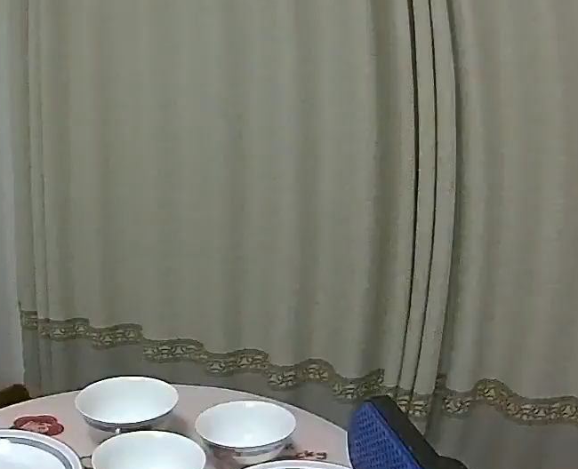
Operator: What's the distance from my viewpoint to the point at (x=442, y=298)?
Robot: 130.5cm.
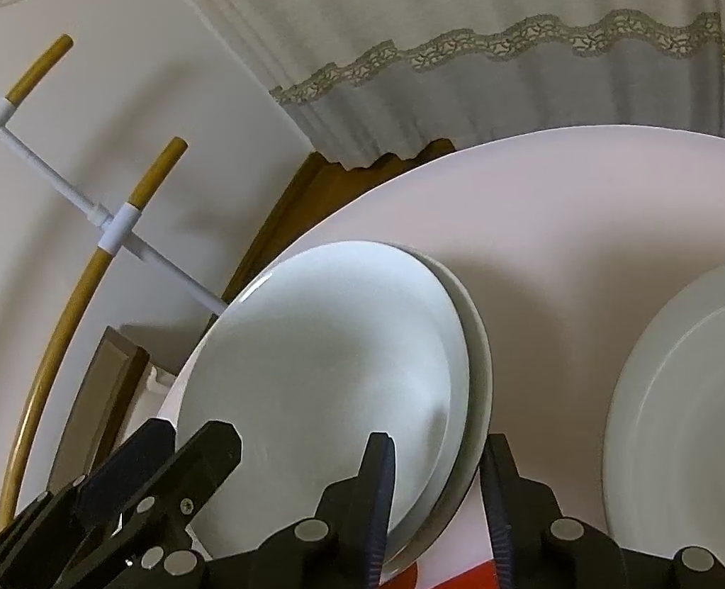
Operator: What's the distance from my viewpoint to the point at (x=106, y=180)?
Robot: 118.8cm.
